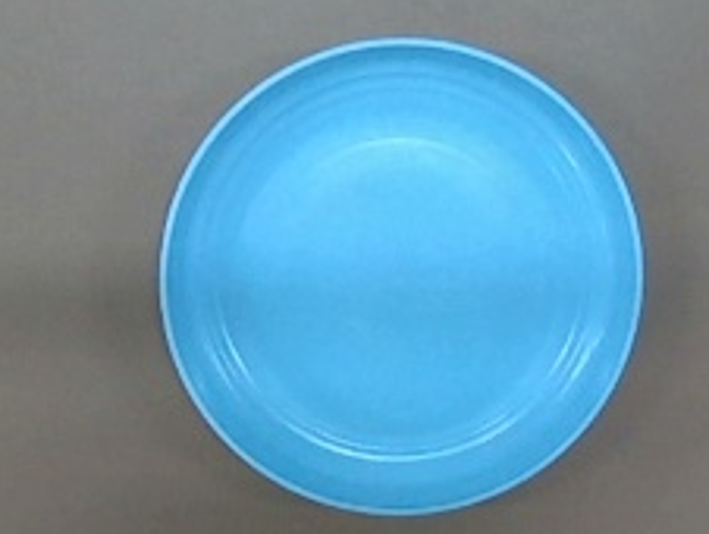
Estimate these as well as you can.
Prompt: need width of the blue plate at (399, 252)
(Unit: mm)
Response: 197 mm

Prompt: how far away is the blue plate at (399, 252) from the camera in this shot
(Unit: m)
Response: 0.510 m

